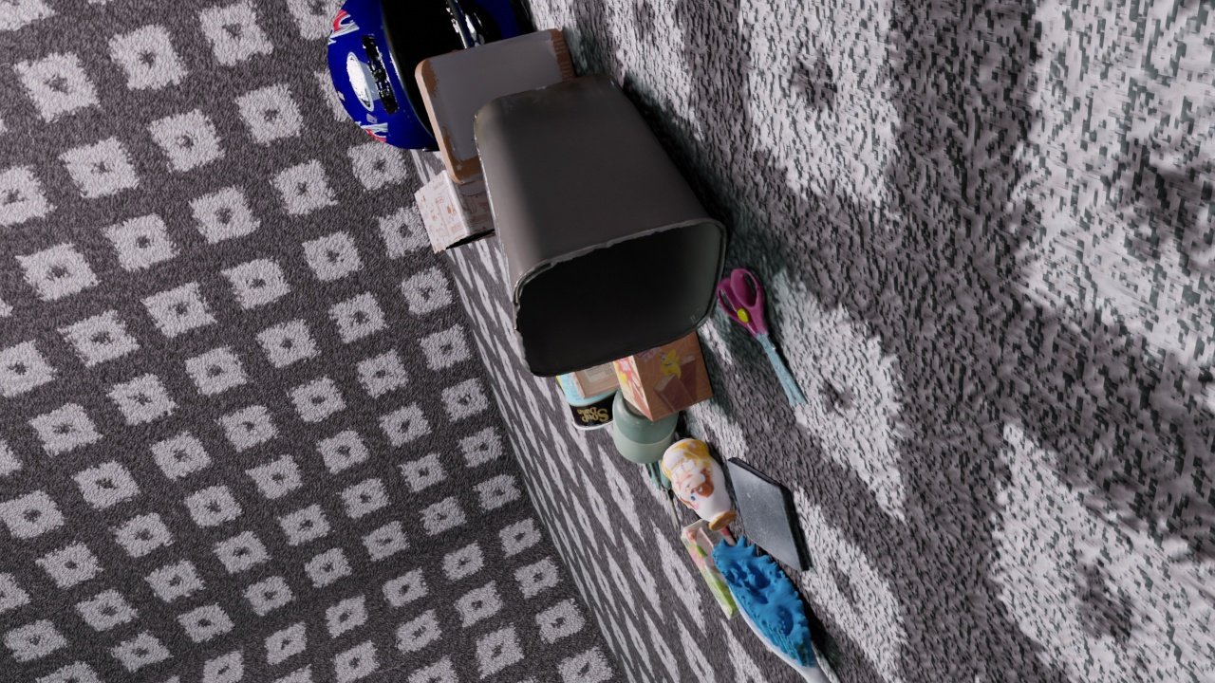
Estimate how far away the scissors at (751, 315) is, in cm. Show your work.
Opposite edges: (721, 280), (806, 402)
True size across the view ≈ 12.7 cm
Apparent size = √((806 - 721)² + (402 - 280)²) = 149 px
Focal length ≈ 870 px
Distance from the camera = focal length × true size / apparent size = 870 × 12.7 / 149 = 74.2 cm
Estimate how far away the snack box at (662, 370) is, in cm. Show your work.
Opposite edges: (621, 393), (705, 361)
True size across the view ≈ 10.0 cm
Apparent size = √((705 - 621)² + (393 - 361)²) = 90 px
Distance from the camera = focal length × true size / apparent size = 870 × 10.0 / 90 = 96.7 cm
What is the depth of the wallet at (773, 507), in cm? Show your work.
Opposite edges: (727, 460), (807, 570)
True size across the view ≈ 14.4 cm
Apparent size = √((807 - 727)² + (570 - 460)²) = 136 px
Distance from the camera = focal length × true size / apparent size = 870 × 14.4 / 136 = 92.1 cm
